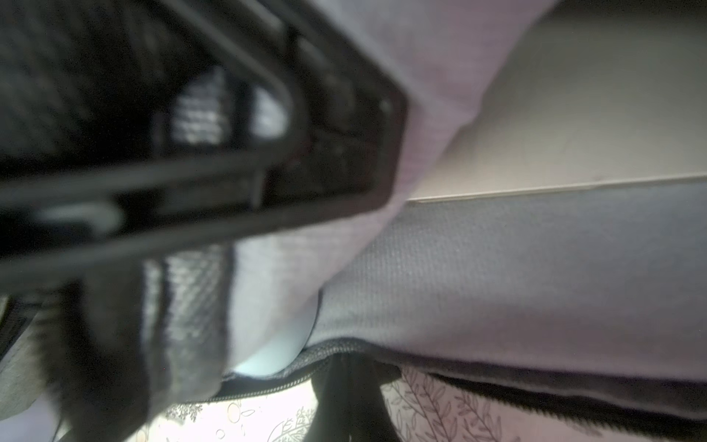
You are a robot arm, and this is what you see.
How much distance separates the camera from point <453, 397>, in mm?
102 millimeters
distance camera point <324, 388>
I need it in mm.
72 millimeters
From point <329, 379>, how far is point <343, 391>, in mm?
6 millimeters
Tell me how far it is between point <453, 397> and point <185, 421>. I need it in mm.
151 millimeters
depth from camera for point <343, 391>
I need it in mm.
70 millimeters
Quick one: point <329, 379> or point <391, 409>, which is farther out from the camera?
point <391, 409>
